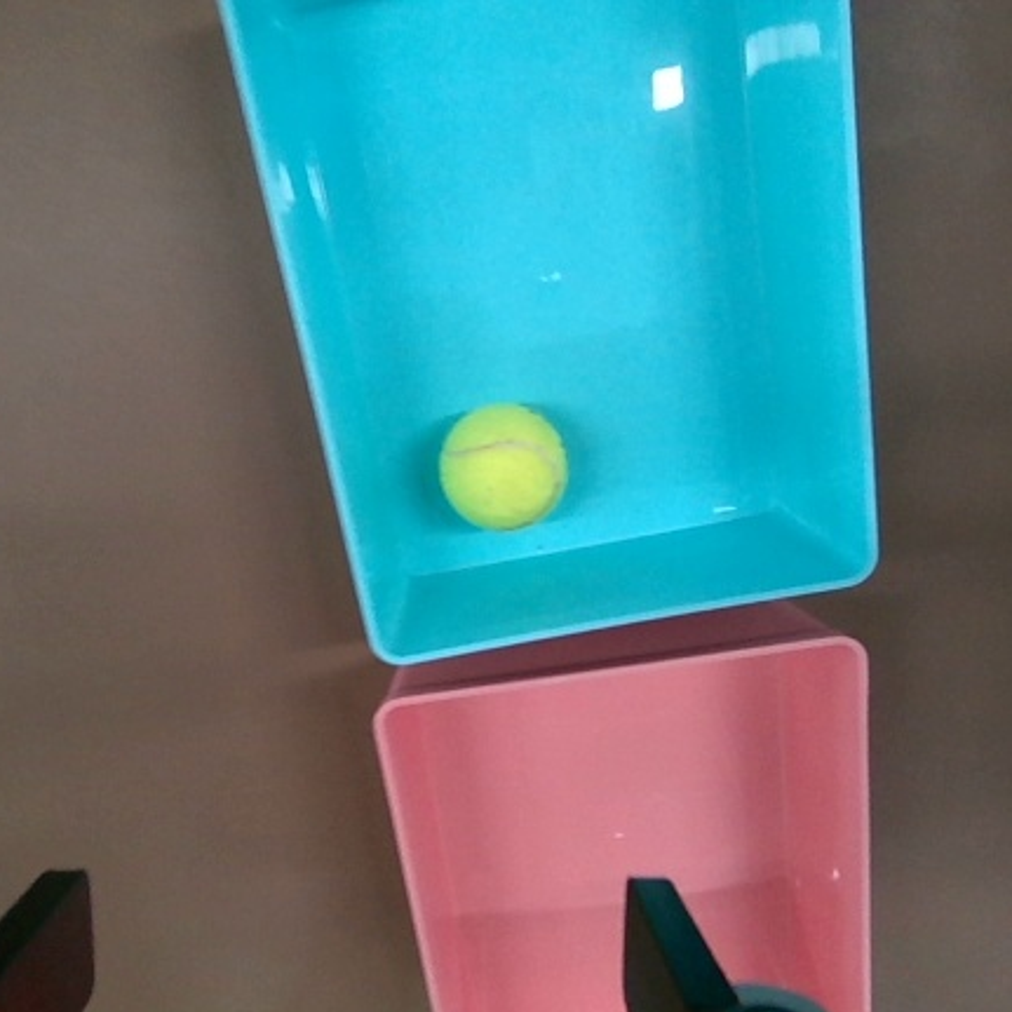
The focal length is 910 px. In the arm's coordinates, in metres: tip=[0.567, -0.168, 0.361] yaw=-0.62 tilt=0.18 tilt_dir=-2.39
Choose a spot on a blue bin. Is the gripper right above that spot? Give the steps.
Blue bin: at (578, 210)
Going straight down, the gripper lands at: (422, 486)
Offset right in the image ≈ 0.083 m
Offset up in the image ≈ 0.145 m
Image right, in the arm's axes = (cos(yaw), sin(yaw)) = (cos(-0.62), sin(-0.62)) = (0.814, -0.581)
Image up, in the arm's axes = (-sin(yaw), cos(yaw)) = (0.581, 0.814)
Move = offset right × image right + offset up × image up = 0.083 × (0.814, -0.581) + 0.145 × (0.581, 0.814) = (0.152, 0.070) m
Target = tip + move = (0.567, -0.168) + (0.152, 0.070) = (0.719, -0.098) m
Length of the move = √(0.152² + 0.070²) = 0.167 m
Lined up (within 0.02 m)? 0.167 ≥ 0.02, so no
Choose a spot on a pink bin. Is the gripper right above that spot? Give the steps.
Pink bin: at (684, 750)
Going straight down, the gripper lands at: (422, 486)
Offset right in the image ≈ 0.161 m
Offset up in the image ≈ -0.170 m
Image right, in the arm's axes = (cos(yaw), sin(yaw)) = (cos(-0.62), sin(-0.62)) = (0.814, -0.581)
Image up, in the arm's axes = (-sin(yaw), cos(yaw)) = (0.581, 0.814)
Move = offset right × image right + offset up × image up = 0.161 × (0.814, -0.581) + (-0.170) × (0.581, 0.814) = (0.032, -0.232) m
Target = tip + move = (0.567, -0.168) + (0.032, -0.232) = (0.599, -0.400) m
Length of the move = √(0.032² + (-0.232)²) = 0.234 m
Lined up (within 0.02 m)? 0.234 ≥ 0.02, so no
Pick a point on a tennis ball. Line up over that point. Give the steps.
Tennis ball: at (501, 451)
Going straight down, the gripper lands at: (422, 486)
Offset right in the image ≈ 0.041 m
Offset up in the image ≈ 0.028 m
Image right, in the arm's axes = (cos(yaw), sin(yaw)) = (cos(-0.62), sin(-0.62)) = (0.814, -0.581)
Image up, in the arm's axes = (-sin(yaw), cos(yaw)) = (0.581, 0.814)
Move = offset right × image right + offset up × image up = 0.041 × (0.814, -0.581) + 0.028 × (0.581, 0.814) = (0.050, -0.001) m
Target = tip + move = (0.567, -0.168) + (0.050, -0.001) = (0.617, -0.169) m
Length of the move = √(0.050² + (-0.001)²) = 0.050 m
Lined up before moving (within 0.02 m)? 0.050 ≥ 0.02, so no
